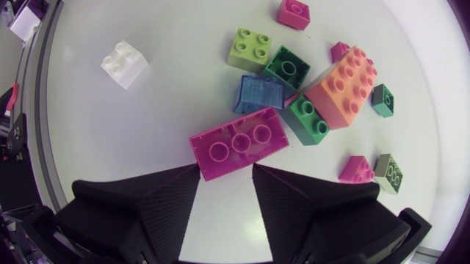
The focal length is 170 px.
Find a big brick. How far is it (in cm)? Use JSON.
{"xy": [341, 87], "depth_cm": 7.8}
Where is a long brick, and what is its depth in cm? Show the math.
Pixel: (239, 143)
Edges: (196, 160), (281, 127)
Size in the image = √((281 - 196)² + (160 - 127)²) = 91 px
Physical size ≈ 6.0 cm
Depth = focal length · physical size / size in the image = 170 · 6.0 / 91 = 11.2 cm
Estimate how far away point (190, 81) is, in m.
0.136
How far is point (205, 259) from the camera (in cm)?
11.2
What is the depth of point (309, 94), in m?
0.094
